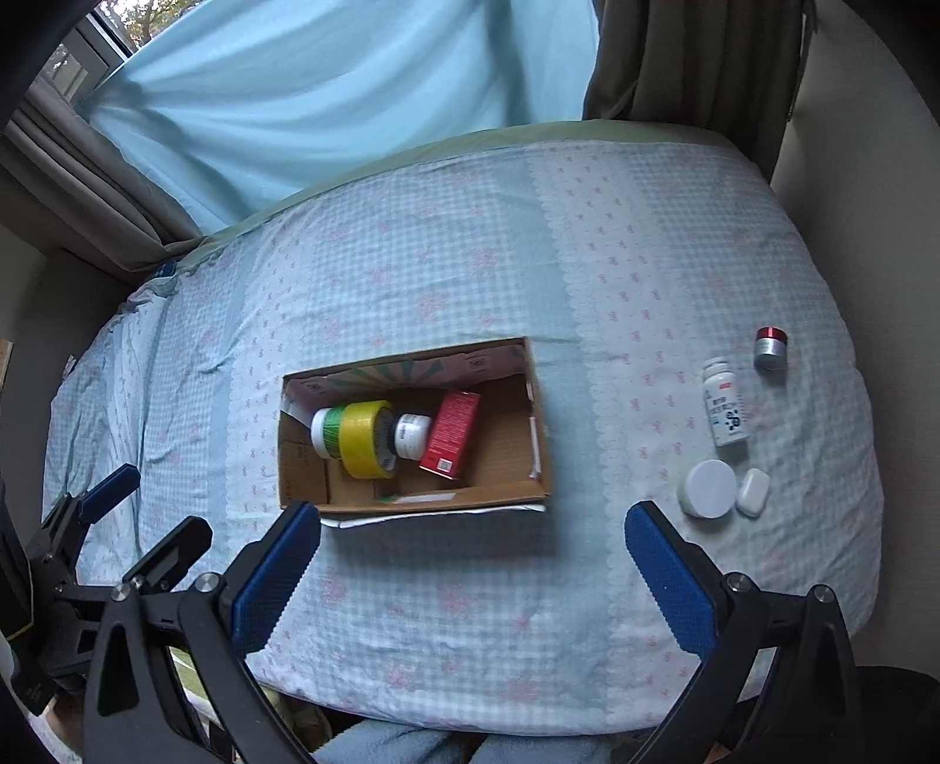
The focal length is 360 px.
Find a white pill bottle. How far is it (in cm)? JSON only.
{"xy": [722, 401], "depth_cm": 34.1}
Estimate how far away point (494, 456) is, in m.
0.42
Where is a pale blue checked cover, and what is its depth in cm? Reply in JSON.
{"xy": [638, 261], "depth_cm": 44.2}
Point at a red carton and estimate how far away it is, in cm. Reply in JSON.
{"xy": [445, 449], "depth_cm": 40.0}
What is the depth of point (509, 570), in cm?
38.6
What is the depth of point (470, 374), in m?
0.42
